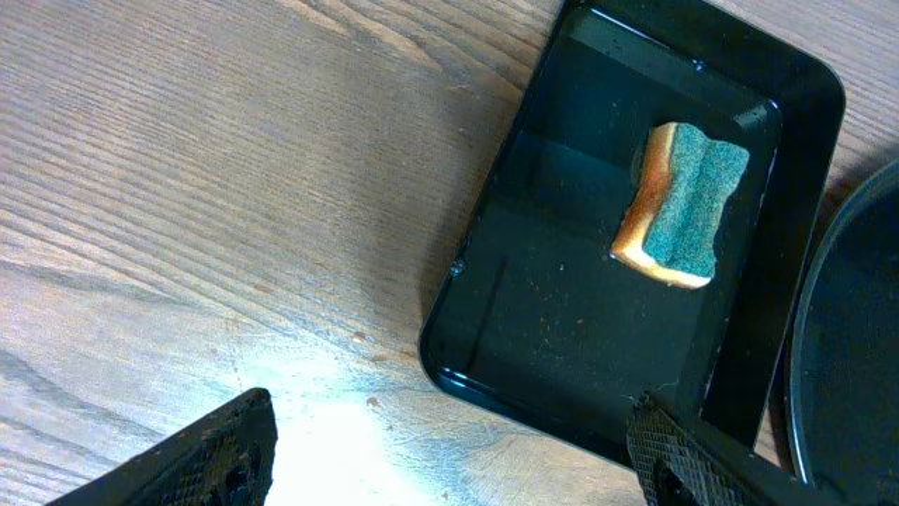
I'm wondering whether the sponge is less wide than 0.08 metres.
Yes.
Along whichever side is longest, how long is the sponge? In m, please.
Approx. 0.091 metres.
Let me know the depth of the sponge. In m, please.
Approx. 0.264 metres.
